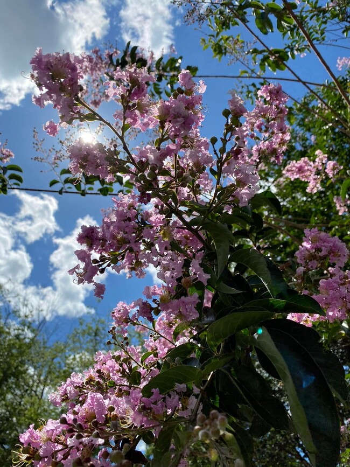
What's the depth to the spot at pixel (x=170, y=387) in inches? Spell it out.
Eighteen inches

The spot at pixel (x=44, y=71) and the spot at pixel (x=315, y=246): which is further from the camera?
The spot at pixel (x=315, y=246)

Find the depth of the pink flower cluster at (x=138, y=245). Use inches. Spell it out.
Twenty-one inches

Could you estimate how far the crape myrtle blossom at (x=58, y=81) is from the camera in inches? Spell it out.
Nineteen inches

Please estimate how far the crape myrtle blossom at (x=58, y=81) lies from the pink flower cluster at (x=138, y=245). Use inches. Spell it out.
Seven inches

